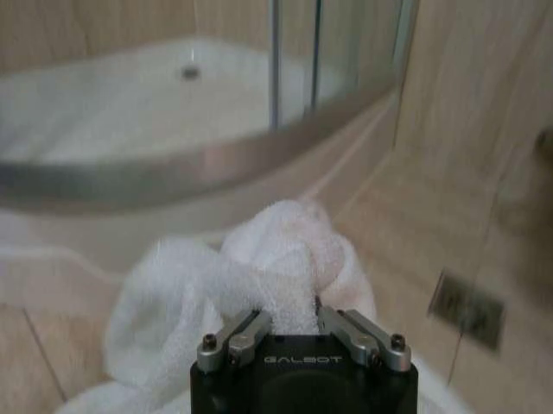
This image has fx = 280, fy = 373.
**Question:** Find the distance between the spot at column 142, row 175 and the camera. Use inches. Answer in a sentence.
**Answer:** The distance from the camera to the spot at column 142, row 175 is 15.3 inches.

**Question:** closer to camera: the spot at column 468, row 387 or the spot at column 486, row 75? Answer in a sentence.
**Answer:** Out of the spot at column 468, row 387 and the spot at column 486, row 75, closest to the camera is the spot at column 468, row 387.

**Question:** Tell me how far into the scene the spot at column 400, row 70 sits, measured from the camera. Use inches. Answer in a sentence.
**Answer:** The spot at column 400, row 70 is at a depth of 28.3 inches.

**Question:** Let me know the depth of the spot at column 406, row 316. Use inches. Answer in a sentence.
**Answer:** The photo places the spot at column 406, row 316 at a depth of 18.0 inches.

